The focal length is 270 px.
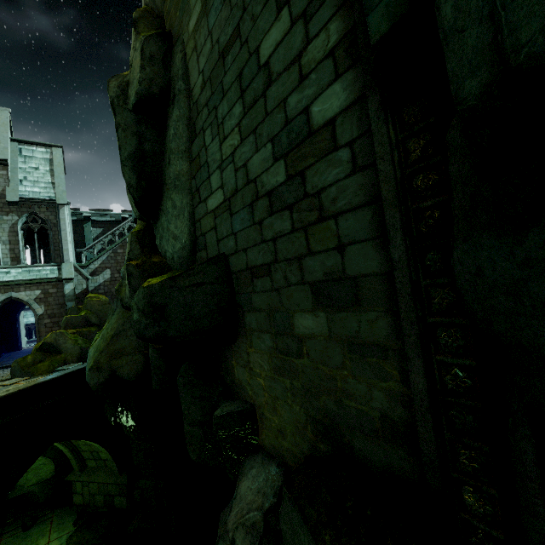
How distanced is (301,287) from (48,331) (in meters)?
25.1

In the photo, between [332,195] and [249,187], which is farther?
[249,187]

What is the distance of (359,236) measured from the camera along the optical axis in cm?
355

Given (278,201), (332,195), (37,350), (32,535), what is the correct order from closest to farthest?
(332,195)
(278,201)
(32,535)
(37,350)

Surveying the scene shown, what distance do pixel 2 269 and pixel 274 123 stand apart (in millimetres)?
26098

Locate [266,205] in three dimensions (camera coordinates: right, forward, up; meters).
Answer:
(-0.10, 5.17, 1.27)

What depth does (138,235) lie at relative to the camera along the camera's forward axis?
1228cm

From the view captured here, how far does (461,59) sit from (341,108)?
204cm

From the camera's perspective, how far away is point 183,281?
22.5 ft

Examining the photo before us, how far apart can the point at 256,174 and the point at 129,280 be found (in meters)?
8.35

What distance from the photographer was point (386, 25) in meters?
2.61

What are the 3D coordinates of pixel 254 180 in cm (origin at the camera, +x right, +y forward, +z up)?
(-37, 545, 183)

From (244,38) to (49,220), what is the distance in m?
25.2

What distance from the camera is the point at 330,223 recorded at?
3.93m

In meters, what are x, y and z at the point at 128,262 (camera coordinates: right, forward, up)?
(-6.21, 11.73, 0.42)

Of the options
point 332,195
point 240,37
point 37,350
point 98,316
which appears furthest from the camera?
point 98,316

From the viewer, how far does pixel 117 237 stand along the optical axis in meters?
26.1

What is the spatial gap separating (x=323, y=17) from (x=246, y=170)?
267 cm

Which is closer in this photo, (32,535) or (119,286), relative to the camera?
(119,286)

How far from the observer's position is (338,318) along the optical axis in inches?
156

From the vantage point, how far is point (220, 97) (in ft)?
20.6

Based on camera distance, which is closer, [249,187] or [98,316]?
[249,187]

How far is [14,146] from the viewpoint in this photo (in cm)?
2355
